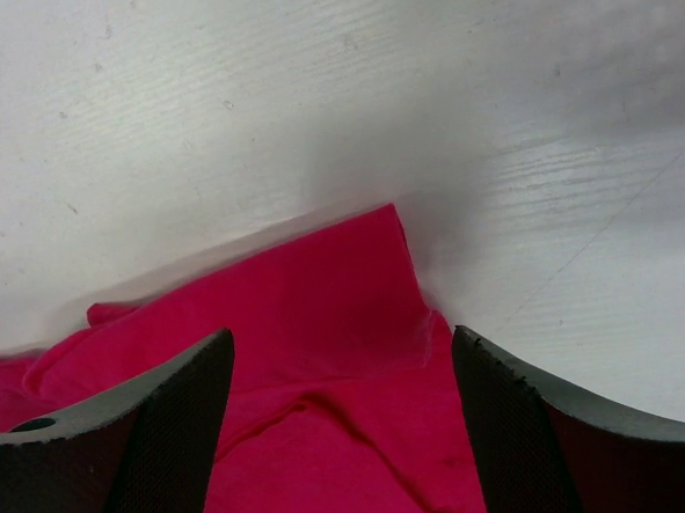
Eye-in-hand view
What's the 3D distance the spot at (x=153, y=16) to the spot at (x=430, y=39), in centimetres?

Roughly 9.5 cm.

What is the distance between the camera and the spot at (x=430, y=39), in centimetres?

That's 14.8 cm.

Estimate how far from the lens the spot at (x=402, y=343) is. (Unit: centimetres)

About 18.7 cm from the camera.

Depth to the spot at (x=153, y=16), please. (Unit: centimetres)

Looks like 15.8 cm.

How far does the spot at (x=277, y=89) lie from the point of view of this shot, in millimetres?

Roughly 163 mm from the viewpoint.

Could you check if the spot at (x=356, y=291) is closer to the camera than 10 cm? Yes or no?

No

